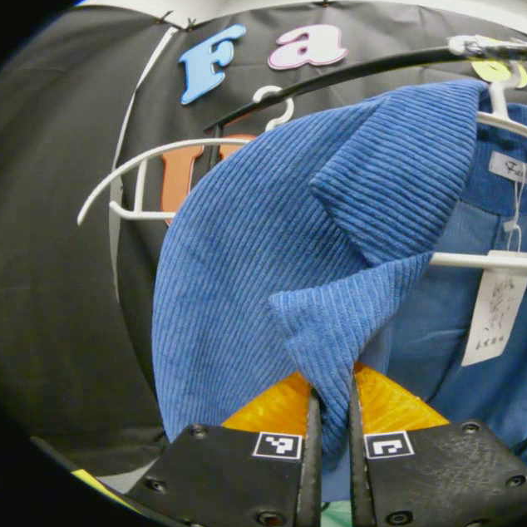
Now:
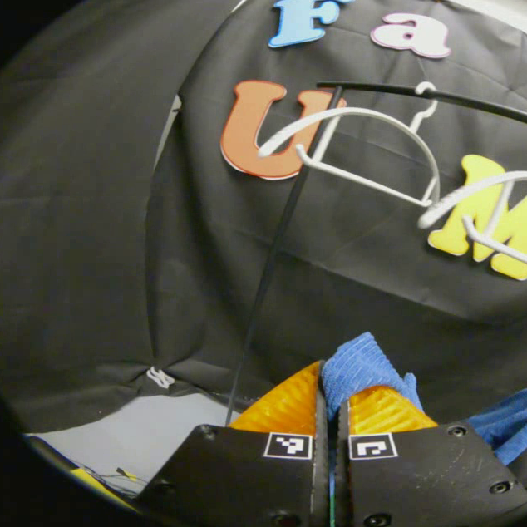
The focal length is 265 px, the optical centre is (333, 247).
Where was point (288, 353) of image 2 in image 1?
hidden
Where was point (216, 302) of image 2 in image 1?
hidden
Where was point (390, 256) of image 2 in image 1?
hidden
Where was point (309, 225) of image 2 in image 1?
hidden
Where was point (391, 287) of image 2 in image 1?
hidden
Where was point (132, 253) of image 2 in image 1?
[117, 327]
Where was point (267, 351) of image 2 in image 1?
hidden
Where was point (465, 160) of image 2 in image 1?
hidden
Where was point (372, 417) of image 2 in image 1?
on the gripper
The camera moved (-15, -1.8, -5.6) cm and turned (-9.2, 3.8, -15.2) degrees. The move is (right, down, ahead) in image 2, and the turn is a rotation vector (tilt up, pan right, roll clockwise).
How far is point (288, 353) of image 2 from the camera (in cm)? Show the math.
In image 1: hidden, so can't triangulate
Depth by eye ≈ 72.2 cm
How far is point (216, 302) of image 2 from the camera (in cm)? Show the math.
In image 1: hidden, so can't triangulate
Depth by eye ≈ 75.1 cm
